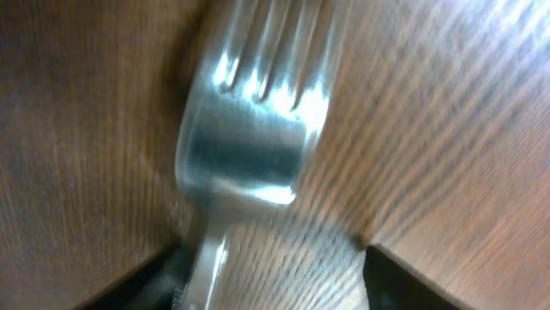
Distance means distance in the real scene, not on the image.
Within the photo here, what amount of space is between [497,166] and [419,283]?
4.6cm

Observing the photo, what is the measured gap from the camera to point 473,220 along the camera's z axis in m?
0.093

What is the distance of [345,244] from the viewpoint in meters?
0.097

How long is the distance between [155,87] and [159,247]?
0.056 meters

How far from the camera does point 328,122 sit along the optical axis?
74 millimetres

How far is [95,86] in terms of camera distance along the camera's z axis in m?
0.067

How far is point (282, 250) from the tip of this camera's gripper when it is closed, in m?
0.004

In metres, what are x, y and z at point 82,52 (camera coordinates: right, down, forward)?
(-0.043, -0.023, 0.063)

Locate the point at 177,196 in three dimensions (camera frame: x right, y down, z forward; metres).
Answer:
(-0.029, 0.013, 0.084)

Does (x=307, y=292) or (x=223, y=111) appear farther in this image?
(x=307, y=292)

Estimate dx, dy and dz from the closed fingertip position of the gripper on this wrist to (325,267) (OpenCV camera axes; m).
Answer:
(0.020, 0.007, 0.007)

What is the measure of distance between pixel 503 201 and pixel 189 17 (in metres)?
0.107

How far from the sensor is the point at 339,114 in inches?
2.86

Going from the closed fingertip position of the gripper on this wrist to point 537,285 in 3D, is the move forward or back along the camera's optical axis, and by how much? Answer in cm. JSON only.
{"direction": "forward", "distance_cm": 1.8}

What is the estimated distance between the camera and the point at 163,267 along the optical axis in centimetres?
7.3

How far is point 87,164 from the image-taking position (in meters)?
0.077

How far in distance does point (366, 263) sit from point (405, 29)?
6.7 centimetres

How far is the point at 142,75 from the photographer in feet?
0.215

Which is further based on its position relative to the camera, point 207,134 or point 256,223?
point 256,223

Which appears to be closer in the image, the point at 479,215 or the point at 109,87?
the point at 109,87

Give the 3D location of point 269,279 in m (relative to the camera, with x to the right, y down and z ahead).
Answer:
(-0.001, 0.047, 0.104)

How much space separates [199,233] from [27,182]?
0.051 metres

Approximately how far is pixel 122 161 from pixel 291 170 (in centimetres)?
4.7

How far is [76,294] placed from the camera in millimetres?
105

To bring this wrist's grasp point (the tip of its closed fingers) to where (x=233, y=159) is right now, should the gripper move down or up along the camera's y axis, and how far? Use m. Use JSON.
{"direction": "up", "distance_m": 0.033}
